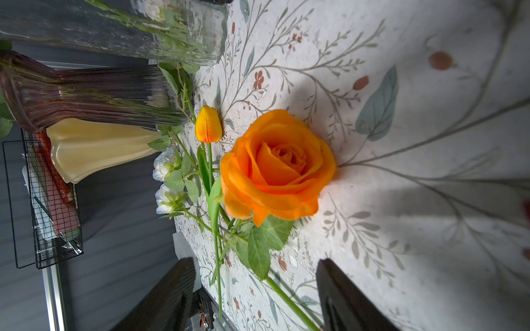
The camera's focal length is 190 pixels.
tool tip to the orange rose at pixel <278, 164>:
2 inches
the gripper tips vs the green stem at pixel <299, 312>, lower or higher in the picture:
higher
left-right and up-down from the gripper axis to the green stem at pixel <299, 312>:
right by 1 inch / down by 4 inches
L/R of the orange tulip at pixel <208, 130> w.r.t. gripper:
left
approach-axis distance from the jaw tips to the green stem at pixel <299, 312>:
1 inch
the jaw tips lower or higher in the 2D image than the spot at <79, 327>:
higher
